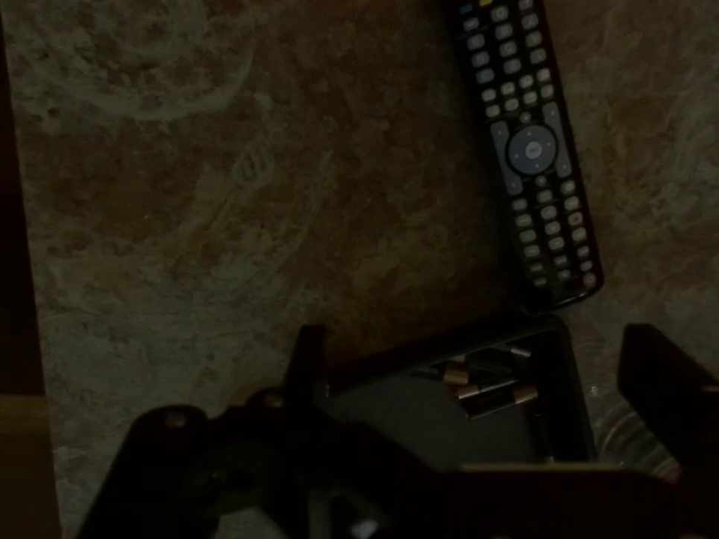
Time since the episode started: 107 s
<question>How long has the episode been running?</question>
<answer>107 seconds</answer>
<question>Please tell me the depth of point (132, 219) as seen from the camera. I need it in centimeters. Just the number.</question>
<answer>31.2</answer>
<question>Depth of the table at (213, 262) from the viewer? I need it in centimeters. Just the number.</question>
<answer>32.4</answer>
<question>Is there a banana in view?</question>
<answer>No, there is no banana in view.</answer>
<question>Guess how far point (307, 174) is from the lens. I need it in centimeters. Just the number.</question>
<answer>31.0</answer>
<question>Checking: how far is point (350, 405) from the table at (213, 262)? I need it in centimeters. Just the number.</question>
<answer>12.6</answer>
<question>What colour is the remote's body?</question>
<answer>The remote's body is black.</answer>
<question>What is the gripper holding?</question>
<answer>The gripper doesn't appear to be holding anything.</answer>
